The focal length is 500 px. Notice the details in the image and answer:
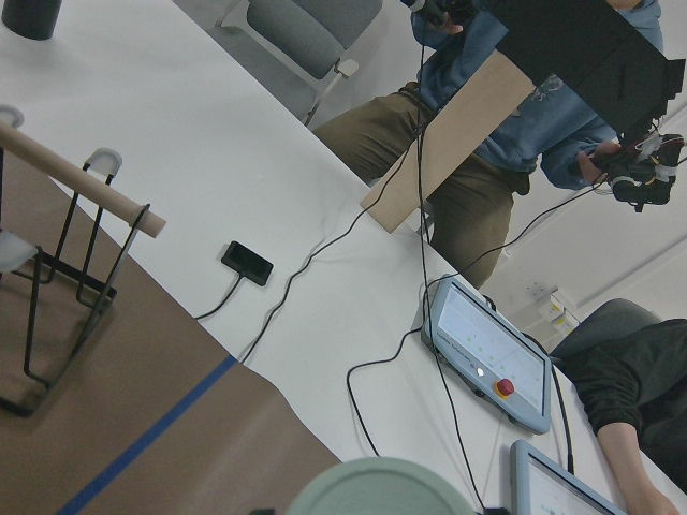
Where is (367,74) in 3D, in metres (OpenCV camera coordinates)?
(0.110, -0.844, 2.271)

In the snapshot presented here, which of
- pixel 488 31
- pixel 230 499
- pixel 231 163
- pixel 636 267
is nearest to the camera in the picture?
pixel 230 499

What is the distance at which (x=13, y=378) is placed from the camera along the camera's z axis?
369mm

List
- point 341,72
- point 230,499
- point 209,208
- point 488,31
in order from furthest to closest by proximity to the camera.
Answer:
point 341,72
point 488,31
point 209,208
point 230,499

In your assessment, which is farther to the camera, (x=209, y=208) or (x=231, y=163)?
(x=231, y=163)

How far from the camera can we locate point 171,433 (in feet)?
1.366

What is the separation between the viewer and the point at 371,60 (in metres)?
2.236

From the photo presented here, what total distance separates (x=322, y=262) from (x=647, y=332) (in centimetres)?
84.2

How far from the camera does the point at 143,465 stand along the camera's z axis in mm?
389

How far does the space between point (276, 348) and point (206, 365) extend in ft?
0.692

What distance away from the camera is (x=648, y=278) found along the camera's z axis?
2.149m

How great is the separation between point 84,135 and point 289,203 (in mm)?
344

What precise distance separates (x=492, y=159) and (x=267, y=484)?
109.7 centimetres

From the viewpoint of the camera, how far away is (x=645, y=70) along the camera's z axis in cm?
76.8

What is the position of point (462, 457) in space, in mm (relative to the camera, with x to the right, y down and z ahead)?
(182, 305, 766)

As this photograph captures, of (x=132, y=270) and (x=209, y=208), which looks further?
(x=209, y=208)

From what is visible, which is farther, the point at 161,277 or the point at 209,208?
the point at 209,208

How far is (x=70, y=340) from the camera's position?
410mm

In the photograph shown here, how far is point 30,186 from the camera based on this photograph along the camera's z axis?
0.487 meters

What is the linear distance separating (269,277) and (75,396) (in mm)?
391

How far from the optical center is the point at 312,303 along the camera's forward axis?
0.783 m

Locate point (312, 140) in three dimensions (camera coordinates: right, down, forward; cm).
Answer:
(-6.9, -26.9, 112.2)

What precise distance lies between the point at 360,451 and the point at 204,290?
0.979 feet
